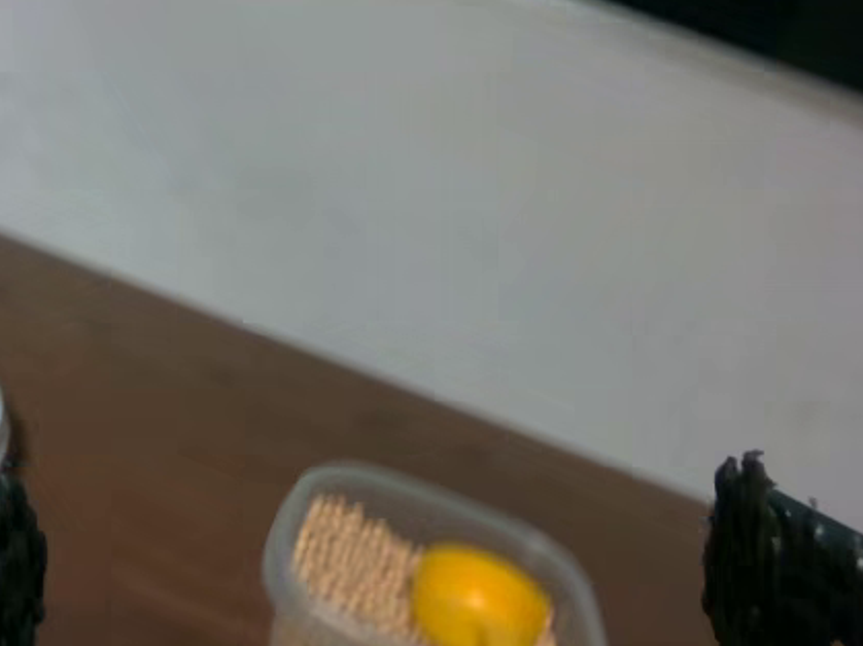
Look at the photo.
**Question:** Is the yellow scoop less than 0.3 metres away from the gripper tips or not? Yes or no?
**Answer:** Yes

